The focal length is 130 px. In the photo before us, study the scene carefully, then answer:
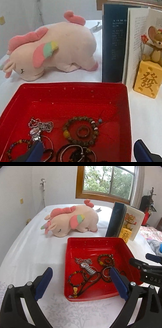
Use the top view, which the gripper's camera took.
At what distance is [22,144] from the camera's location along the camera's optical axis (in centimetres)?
24.7

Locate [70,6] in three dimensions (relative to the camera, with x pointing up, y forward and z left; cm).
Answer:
(97.6, 152.3, 14.0)

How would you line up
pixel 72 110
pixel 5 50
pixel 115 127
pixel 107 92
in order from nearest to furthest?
pixel 115 127 < pixel 107 92 < pixel 72 110 < pixel 5 50

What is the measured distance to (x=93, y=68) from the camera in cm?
41.8

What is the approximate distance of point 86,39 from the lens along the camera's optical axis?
368 mm

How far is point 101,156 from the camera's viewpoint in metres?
0.208

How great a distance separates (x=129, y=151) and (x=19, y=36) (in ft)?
1.286

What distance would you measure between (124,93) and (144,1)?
5.696ft

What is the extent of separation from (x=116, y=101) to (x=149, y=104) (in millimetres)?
88

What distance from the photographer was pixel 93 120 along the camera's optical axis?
0.267 m

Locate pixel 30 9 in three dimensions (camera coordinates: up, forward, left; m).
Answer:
(0.985, 1.524, 0.666)

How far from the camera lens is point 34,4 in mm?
1485

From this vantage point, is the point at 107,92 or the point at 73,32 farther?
the point at 73,32

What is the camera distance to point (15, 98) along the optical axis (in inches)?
11.20

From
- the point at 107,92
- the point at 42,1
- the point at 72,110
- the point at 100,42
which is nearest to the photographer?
the point at 107,92

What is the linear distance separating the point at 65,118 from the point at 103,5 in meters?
0.256

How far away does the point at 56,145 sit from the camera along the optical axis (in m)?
0.239

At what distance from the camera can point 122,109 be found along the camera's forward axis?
24.8 centimetres

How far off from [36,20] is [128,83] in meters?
1.720

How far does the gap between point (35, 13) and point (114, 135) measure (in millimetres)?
1807

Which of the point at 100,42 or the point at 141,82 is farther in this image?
the point at 100,42

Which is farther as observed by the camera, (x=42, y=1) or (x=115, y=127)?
(x=42, y=1)

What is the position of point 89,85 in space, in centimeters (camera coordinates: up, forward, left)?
(-0.8, 27.8, -1.8)
